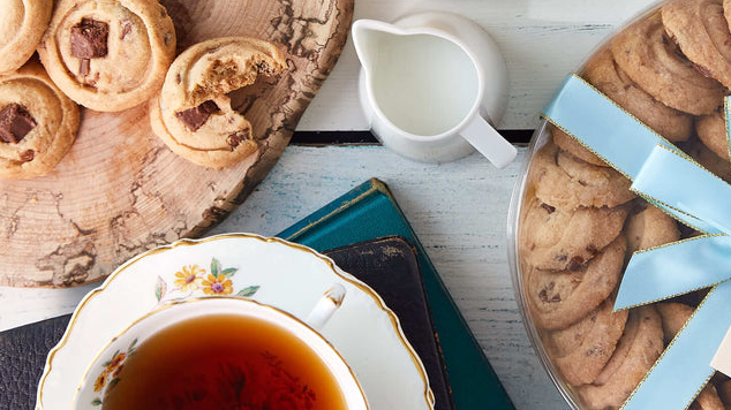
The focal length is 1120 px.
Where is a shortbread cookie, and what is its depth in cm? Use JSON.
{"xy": [107, 45], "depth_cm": 49.0}
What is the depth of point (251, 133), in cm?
51.4
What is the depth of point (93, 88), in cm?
49.4
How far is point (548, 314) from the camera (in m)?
0.464
